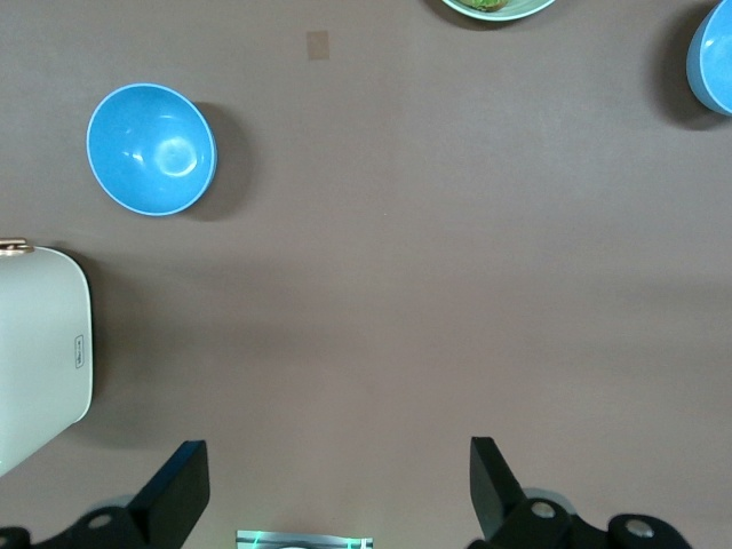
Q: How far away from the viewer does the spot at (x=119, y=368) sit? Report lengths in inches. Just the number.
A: 22.5
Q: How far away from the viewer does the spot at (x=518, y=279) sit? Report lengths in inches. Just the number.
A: 21.5
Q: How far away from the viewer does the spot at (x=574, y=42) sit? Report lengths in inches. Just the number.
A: 19.2
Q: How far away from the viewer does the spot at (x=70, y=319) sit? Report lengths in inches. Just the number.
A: 19.9
